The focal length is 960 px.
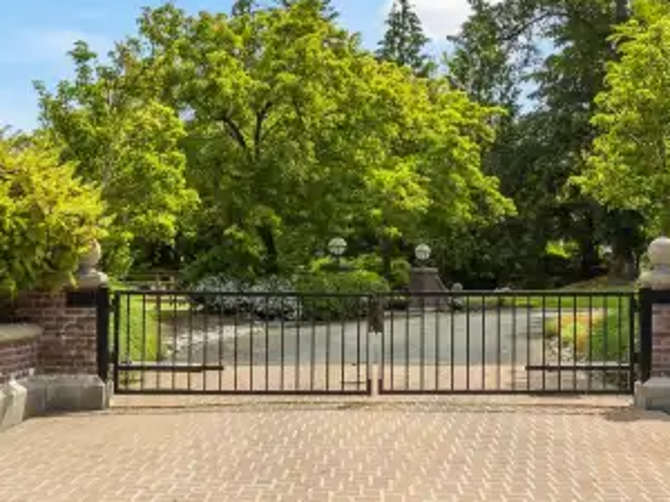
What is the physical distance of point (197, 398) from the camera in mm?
11673

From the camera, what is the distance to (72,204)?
10.2 m

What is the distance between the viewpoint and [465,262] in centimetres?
4528

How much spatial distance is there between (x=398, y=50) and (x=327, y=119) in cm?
2953

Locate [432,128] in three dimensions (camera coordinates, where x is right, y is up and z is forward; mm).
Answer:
(3918, 4924, 38502)

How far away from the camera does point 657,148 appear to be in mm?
22791

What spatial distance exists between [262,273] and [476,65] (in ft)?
96.9

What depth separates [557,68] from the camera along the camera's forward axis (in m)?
39.1

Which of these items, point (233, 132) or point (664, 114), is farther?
point (233, 132)

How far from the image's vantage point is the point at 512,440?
28.3 ft

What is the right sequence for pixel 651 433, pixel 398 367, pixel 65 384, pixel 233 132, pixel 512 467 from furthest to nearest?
pixel 233 132, pixel 398 367, pixel 65 384, pixel 651 433, pixel 512 467

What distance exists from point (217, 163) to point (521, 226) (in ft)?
61.2

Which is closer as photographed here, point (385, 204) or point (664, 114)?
point (664, 114)

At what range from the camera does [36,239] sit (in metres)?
9.73

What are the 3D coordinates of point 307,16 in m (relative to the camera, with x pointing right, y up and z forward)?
(-0.91, 7.81, 32.25)

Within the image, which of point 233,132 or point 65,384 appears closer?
point 65,384

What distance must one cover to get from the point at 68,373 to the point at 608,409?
237 inches

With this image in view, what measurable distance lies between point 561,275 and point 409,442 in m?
39.6

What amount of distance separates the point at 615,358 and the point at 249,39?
875 inches

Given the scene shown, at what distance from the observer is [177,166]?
90.9 ft

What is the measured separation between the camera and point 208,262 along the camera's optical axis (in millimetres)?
33025

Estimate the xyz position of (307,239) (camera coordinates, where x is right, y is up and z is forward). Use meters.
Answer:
(-0.93, 0.37, 32.78)

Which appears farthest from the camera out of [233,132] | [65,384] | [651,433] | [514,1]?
[514,1]
